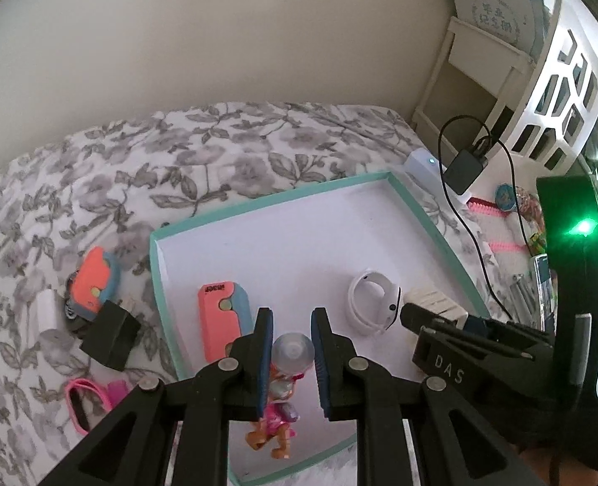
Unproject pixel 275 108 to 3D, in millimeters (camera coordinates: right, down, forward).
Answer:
(-40, -239, 411)

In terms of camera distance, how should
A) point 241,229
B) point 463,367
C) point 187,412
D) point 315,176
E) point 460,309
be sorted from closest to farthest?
point 187,412, point 463,367, point 460,309, point 241,229, point 315,176

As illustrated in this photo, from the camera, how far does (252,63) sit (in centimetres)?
38.9

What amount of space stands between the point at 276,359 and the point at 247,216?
176 mm

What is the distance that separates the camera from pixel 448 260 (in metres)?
0.263

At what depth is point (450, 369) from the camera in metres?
0.083

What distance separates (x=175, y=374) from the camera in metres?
0.176

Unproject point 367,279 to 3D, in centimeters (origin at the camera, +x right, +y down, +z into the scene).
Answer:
(6.6, 3.5, 24.0)

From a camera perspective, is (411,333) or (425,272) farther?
(425,272)

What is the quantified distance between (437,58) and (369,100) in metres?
0.212

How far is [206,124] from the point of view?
1.179 feet

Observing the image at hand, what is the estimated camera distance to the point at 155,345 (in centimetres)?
18.5

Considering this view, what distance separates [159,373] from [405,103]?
0.686 m

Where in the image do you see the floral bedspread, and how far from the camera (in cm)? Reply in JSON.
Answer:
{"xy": [214, 151], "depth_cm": 32.5}

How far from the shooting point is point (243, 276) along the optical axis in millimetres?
233

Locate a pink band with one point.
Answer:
(80, 402)

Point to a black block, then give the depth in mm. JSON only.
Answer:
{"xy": [109, 335], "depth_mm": 148}

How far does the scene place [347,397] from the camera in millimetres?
66

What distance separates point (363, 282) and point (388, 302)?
0.046m

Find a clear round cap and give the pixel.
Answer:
[292, 350]
